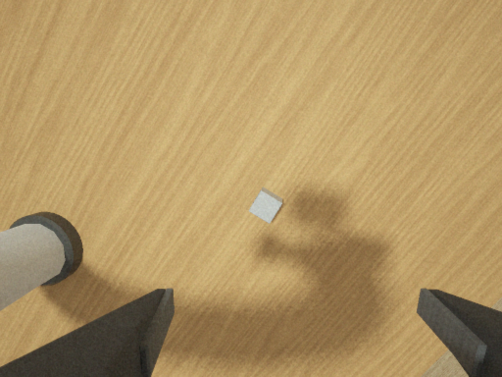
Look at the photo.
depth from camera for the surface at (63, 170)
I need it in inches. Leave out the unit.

13.4

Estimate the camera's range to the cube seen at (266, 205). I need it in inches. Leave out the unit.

11.6

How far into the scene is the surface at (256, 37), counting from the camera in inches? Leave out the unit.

11.6

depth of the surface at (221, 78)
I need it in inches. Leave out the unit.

12.0

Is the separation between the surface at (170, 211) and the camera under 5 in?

no

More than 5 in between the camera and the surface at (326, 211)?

yes

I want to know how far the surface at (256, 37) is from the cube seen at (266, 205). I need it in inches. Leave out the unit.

6.9

